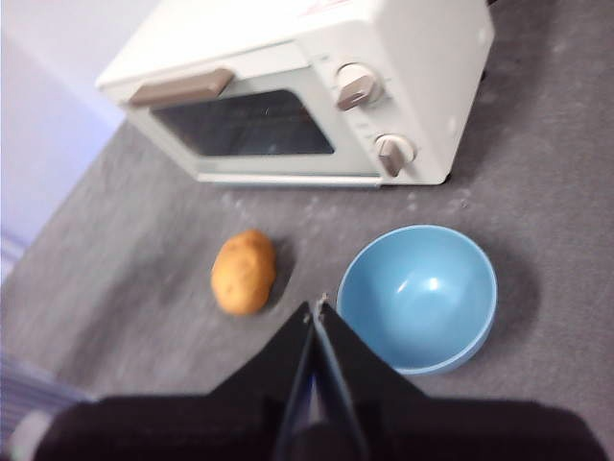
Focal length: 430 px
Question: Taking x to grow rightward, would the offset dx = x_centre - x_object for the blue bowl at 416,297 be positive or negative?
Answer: Negative

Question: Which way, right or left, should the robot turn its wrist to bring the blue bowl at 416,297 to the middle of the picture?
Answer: Right

